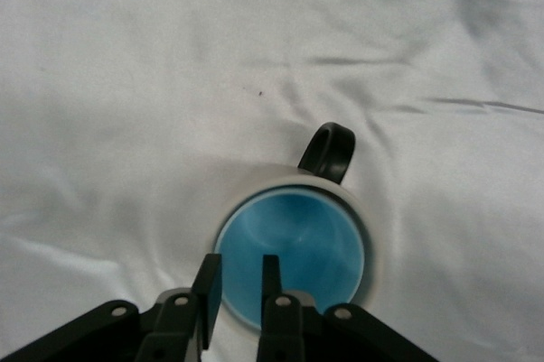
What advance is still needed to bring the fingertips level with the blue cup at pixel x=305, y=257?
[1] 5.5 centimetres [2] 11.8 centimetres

1

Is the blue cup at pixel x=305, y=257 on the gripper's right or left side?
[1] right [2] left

1

